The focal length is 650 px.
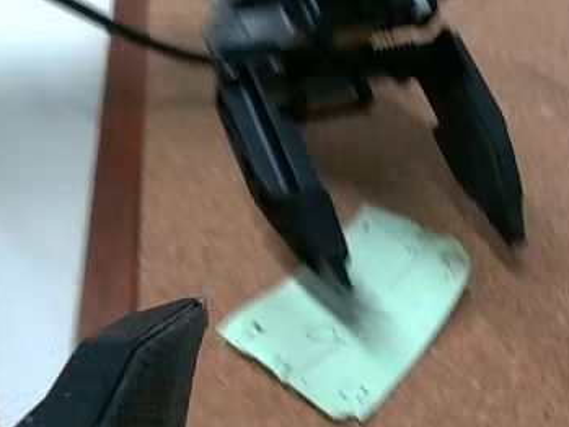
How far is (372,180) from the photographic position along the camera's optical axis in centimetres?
25.2

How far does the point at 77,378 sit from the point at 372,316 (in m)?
0.138

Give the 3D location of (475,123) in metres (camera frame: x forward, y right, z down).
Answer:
(0.225, 0.068, -0.032)

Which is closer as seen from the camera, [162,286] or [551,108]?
[162,286]

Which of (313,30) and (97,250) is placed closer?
(313,30)

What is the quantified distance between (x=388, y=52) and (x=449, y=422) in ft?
0.428

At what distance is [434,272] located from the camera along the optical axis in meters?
0.212

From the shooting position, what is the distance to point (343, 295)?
0.208 meters

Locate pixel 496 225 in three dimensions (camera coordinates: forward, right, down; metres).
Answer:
(0.223, 0.076, 0.004)

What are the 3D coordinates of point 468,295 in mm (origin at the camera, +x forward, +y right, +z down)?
(206, 61, 27)

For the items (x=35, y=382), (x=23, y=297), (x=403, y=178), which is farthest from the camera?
(x=403, y=178)

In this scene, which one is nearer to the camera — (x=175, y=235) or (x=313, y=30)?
(x=313, y=30)

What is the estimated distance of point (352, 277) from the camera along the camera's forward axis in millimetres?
213

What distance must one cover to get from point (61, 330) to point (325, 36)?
0.124 meters

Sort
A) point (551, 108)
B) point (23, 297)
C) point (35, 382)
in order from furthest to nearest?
point (551, 108) > point (23, 297) > point (35, 382)

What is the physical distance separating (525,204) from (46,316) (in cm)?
17.4

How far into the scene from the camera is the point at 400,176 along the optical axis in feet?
0.826

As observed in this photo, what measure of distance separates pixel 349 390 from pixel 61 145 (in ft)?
0.550

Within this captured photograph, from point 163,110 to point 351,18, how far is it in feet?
0.390

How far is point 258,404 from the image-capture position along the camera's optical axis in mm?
181

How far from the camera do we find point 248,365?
0.191 meters

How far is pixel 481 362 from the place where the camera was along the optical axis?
0.613 feet

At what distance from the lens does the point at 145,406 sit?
3.04 inches
